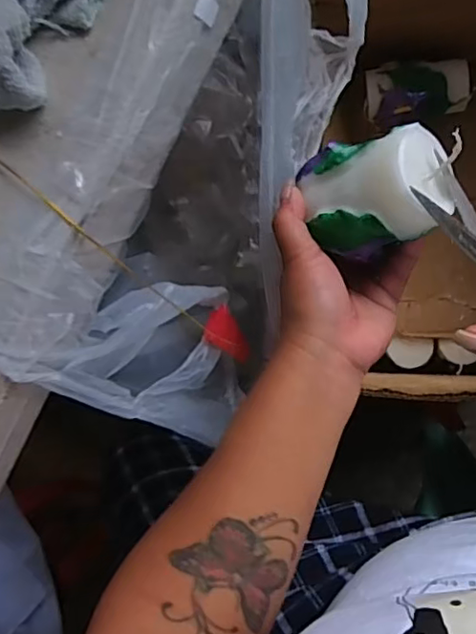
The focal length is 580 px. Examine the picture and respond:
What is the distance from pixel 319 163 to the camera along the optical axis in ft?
1.176

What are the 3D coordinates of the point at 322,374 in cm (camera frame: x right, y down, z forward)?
(5.2, 3.5, 34.3)

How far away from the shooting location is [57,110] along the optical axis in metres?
0.323

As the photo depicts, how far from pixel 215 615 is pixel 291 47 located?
338 millimetres

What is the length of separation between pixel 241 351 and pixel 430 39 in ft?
1.432

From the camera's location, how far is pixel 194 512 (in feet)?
1.078

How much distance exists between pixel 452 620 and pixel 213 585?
0.441 ft

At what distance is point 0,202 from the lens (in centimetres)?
32.4

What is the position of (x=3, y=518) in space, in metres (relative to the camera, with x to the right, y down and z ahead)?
(-0.247, 0.218, 0.664)

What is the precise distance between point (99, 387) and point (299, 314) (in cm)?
12.4

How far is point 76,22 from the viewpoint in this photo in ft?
1.046

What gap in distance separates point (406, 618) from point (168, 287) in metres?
0.246

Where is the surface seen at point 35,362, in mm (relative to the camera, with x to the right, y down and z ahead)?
(-103, 24, 323)

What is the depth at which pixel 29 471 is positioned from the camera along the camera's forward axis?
0.722m

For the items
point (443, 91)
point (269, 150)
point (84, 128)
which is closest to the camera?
point (84, 128)

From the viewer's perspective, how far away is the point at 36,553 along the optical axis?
2.300 feet

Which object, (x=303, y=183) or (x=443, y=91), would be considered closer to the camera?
(x=303, y=183)

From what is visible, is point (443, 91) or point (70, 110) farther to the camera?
point (443, 91)

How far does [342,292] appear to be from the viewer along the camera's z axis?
1.149ft

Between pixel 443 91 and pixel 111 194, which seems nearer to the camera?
pixel 111 194

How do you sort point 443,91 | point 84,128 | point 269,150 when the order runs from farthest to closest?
1. point 443,91
2. point 269,150
3. point 84,128

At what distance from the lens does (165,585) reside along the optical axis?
31.2cm

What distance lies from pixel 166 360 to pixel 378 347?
0.497 ft
